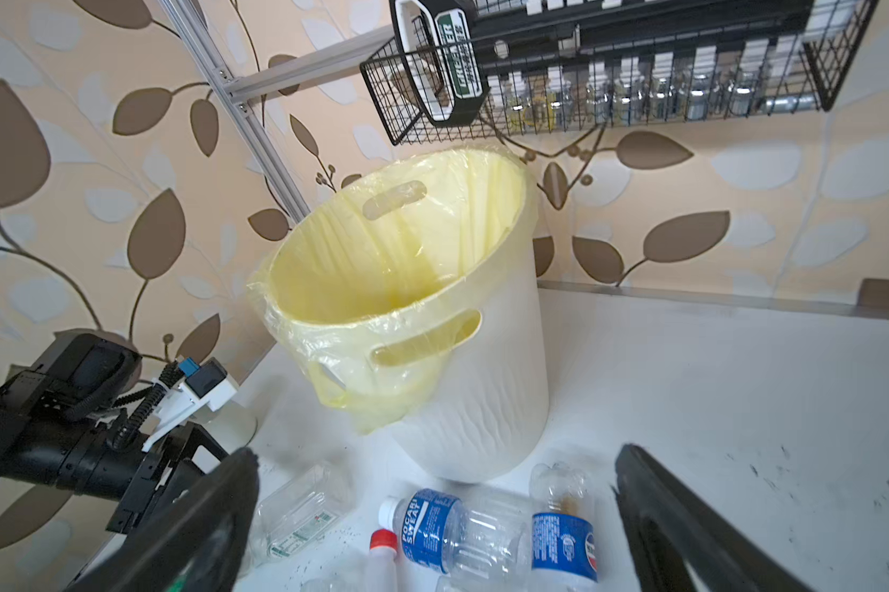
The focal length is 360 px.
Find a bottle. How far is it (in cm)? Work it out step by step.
Position in the image: (559, 486)
Edges: (532, 527), (592, 527)
Apparent span = 592 - 532 = 60 px
True span ≈ 5.4 cm
Depth = focal length × true span / apparent span = 360 × 5.4 / 60 = 32.4 cm
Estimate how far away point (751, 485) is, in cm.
35.4
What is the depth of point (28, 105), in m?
0.501
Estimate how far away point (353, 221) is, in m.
0.478
